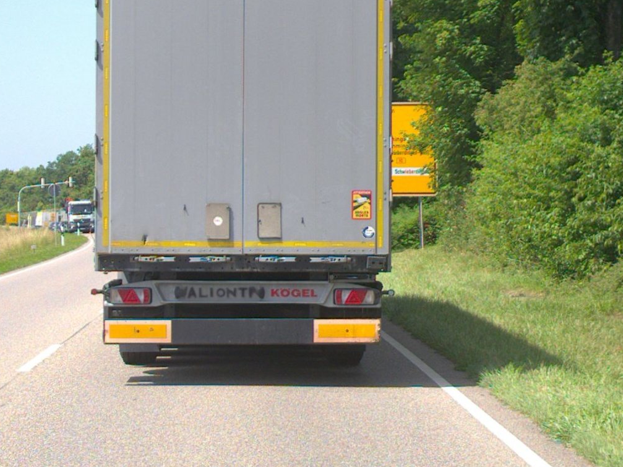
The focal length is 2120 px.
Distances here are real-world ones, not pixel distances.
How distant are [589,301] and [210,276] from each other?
38.2ft

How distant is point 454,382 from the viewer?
19094mm

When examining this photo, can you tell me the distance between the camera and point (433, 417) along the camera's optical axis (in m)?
15.9

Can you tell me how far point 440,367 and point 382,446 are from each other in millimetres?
7013

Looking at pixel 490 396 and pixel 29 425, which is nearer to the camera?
pixel 29 425

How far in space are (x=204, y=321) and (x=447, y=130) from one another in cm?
5177

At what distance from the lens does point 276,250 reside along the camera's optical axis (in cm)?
1752

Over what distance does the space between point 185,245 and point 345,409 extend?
206 centimetres

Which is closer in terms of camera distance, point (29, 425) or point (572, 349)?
point (29, 425)

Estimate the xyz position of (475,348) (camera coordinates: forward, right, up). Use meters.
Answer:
(21.95, 1.69, -1.18)

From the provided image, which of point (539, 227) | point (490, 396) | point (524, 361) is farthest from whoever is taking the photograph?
point (539, 227)

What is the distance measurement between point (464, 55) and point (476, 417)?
144 ft

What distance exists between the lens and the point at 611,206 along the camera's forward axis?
36.0 meters

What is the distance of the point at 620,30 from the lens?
152 ft

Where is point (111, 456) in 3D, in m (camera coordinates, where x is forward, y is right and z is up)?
(13.26, -1.26, -1.39)

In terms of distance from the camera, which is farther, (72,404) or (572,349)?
(572,349)

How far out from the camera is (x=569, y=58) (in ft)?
155

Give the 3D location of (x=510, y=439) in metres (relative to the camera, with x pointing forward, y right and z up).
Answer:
(14.48, 1.36, -1.39)

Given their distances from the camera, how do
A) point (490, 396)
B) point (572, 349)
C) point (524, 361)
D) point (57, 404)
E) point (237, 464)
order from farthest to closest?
point (572, 349) → point (524, 361) → point (490, 396) → point (57, 404) → point (237, 464)

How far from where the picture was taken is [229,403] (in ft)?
55.3

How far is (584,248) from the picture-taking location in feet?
121

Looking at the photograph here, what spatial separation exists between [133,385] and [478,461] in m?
5.60

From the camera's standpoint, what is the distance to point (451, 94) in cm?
6212
